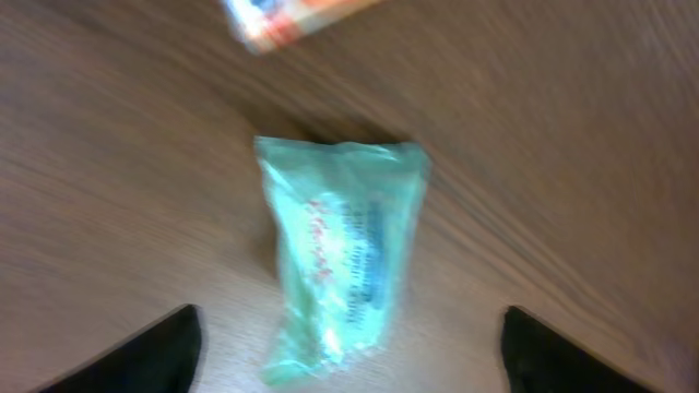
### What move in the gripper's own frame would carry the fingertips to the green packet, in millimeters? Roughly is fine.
1 millimetre to the left; 9 millimetres up; 74 millimetres forward

